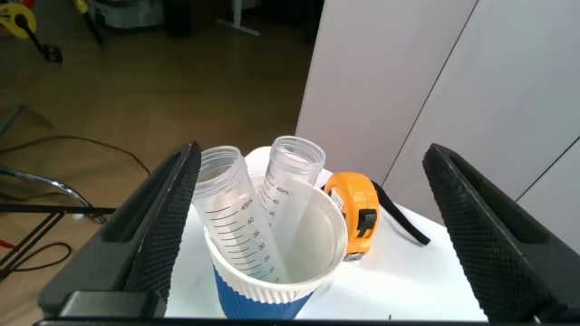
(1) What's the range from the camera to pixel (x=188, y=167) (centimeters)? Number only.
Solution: 10.5
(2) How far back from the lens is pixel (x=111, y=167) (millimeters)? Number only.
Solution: 1317
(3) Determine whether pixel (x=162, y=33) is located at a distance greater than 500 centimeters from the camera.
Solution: nope
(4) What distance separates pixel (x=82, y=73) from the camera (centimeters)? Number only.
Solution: 189.7
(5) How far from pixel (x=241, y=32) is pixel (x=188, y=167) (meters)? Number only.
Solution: 3.102
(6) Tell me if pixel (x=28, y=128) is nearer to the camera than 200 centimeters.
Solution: yep
